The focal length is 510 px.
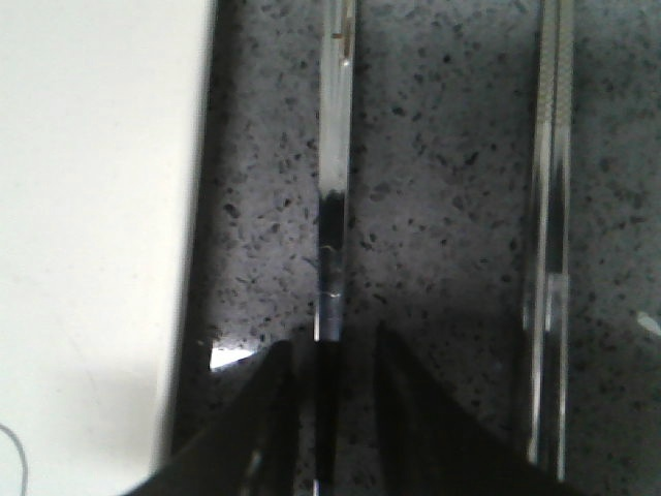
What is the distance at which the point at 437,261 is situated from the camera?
12.6 centimetres

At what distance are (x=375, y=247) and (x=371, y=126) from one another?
3.1cm

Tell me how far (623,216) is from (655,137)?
0.020m

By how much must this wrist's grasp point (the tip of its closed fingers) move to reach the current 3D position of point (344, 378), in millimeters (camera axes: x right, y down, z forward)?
(1, 4, 10)

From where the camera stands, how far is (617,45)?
4.93 inches

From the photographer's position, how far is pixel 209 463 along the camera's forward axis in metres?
0.069

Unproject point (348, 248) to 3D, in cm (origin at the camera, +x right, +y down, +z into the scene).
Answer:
(0.5, 0.3, 12.8)

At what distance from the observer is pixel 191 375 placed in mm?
129

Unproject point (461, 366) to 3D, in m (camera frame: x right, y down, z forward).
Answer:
(0.033, 0.032, 0.125)

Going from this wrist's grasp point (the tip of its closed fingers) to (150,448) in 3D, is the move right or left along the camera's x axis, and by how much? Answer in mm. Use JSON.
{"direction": "left", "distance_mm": 47}

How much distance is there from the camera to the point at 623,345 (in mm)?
123

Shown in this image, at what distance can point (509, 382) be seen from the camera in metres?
0.124

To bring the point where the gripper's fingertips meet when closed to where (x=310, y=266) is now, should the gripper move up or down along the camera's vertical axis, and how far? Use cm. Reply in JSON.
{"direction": "up", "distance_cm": 2.4}

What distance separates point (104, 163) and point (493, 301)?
0.104 m

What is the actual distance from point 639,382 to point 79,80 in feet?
0.517

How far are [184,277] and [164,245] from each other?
14 millimetres

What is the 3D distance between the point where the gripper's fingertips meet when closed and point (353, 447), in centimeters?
2.3

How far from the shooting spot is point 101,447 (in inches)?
5.07

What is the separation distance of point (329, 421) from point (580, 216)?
0.258ft

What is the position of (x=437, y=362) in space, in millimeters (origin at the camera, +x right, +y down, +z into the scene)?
(27, 31, 125)

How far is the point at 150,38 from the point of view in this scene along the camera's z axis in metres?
0.131

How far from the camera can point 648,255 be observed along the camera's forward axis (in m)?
0.123
